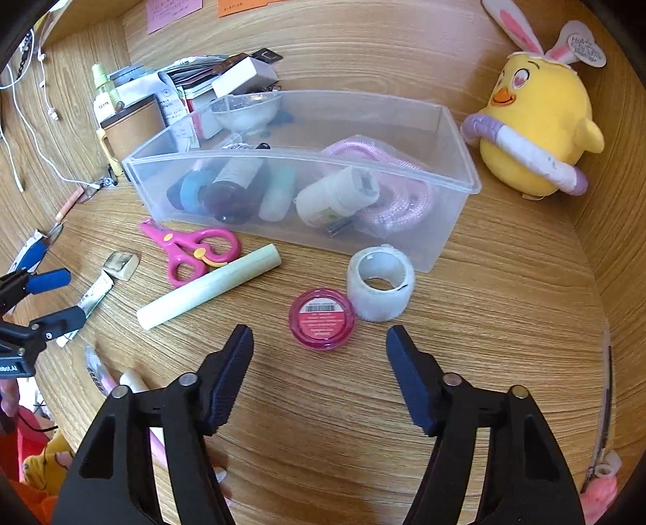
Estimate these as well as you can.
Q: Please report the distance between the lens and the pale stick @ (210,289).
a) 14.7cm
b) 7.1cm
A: a)
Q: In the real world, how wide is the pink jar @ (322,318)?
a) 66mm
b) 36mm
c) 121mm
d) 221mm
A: b)
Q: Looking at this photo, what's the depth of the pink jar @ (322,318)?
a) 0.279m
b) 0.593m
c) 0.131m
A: c)
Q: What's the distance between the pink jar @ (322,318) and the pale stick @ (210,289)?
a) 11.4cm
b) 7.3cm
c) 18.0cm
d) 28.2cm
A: b)
